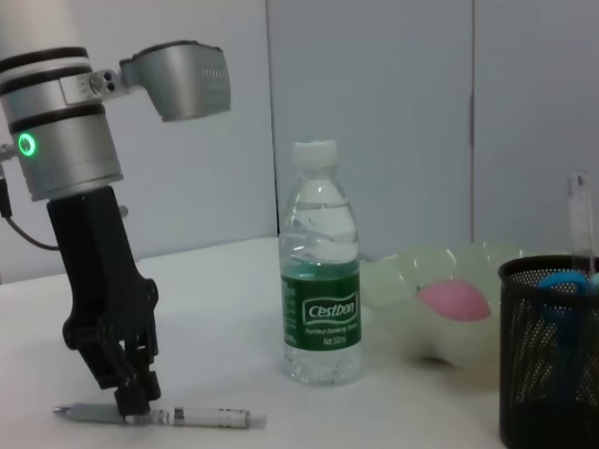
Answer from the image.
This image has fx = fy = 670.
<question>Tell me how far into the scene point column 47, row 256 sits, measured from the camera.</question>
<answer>Roughly 33.9 in from the viewpoint.</answer>
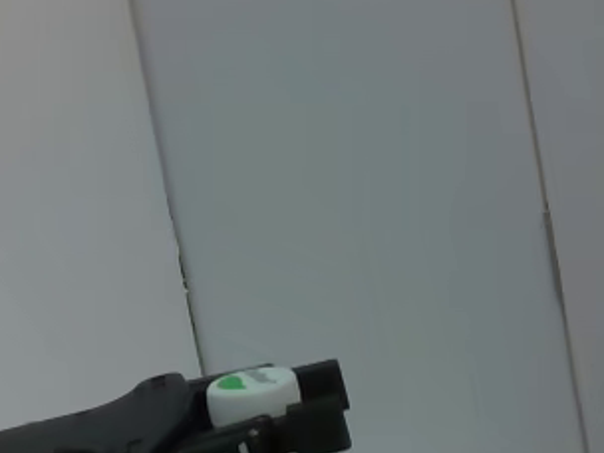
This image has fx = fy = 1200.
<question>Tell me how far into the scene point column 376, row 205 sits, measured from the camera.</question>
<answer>Roughly 29.5 in from the viewpoint.</answer>
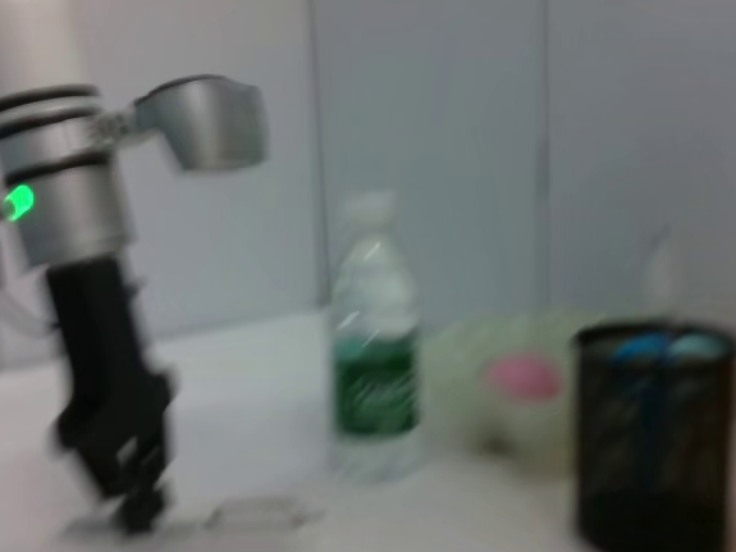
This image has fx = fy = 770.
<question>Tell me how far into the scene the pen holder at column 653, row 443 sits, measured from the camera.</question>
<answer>Roughly 14.7 in from the viewpoint.</answer>
